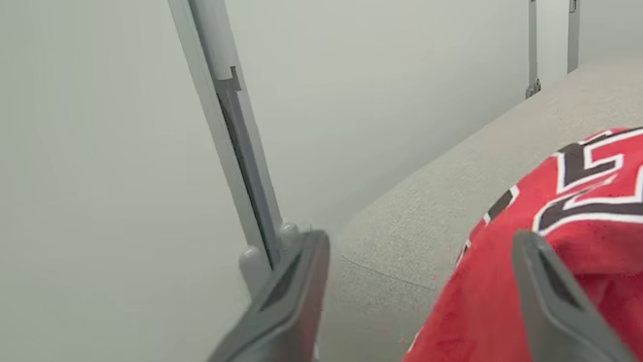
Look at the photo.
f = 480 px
Is it the spot at (159, 153) or the spot at (537, 53) that's closer to the camera? the spot at (159, 153)
Is it the spot at (198, 350) or the spot at (469, 127) that's closer to the camera? the spot at (198, 350)
How far off is the spot at (69, 112) from whoever took this picture? around 23.1 inches
Need depth of the spot at (7, 355) from the camera. around 22.4 inches
How far from the camera would you say the spot at (6, 230) is? around 21.9 inches
